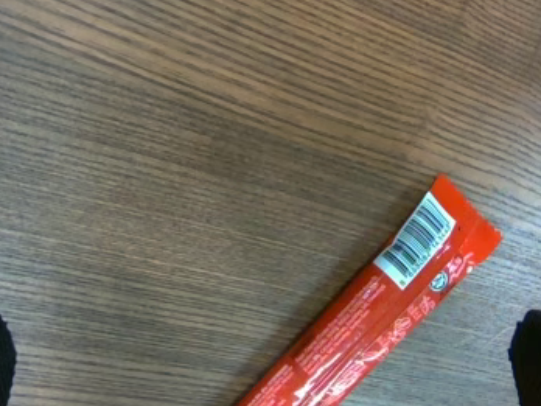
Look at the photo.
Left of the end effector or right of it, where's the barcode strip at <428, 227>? right
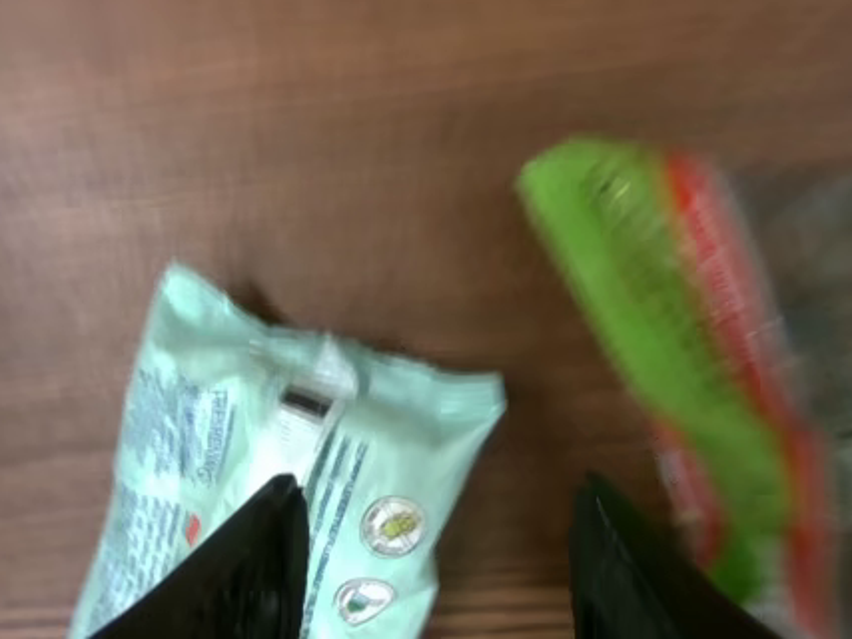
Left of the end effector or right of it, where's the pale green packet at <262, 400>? left
